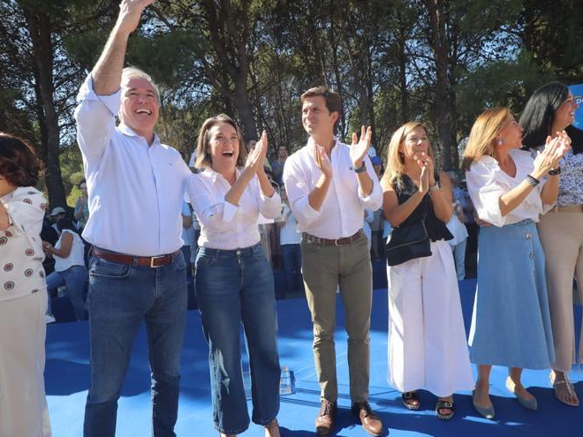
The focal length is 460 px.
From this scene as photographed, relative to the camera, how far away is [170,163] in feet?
7.02

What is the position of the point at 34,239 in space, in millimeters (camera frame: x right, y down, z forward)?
(-1240, 103, 2271)

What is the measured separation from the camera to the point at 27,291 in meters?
2.19

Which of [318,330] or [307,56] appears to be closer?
[318,330]

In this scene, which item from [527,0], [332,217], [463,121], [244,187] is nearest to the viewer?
[244,187]

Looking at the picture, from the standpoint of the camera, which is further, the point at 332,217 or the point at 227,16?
the point at 227,16

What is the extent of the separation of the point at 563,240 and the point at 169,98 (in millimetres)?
11327

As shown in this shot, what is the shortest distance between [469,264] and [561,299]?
480 centimetres

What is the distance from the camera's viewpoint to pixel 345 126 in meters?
14.2

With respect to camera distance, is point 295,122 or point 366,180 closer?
point 366,180

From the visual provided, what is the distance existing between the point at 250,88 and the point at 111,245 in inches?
514

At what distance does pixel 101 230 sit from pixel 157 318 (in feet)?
1.56

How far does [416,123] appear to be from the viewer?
8.91ft

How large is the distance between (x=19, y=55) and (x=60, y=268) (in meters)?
9.06

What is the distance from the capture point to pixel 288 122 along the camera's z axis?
15.0 metres

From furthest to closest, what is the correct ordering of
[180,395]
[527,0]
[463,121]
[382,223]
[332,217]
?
[463,121]
[527,0]
[382,223]
[180,395]
[332,217]

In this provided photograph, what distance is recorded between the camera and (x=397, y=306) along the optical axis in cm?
267

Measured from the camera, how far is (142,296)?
199 centimetres

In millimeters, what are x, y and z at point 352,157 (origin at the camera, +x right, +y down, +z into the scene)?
(329, -330, 2469)

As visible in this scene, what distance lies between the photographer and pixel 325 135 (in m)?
2.64

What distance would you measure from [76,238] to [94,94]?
158 inches

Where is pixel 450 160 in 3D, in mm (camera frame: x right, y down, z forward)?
(3974, -1451, 11267)

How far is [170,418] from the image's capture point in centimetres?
219
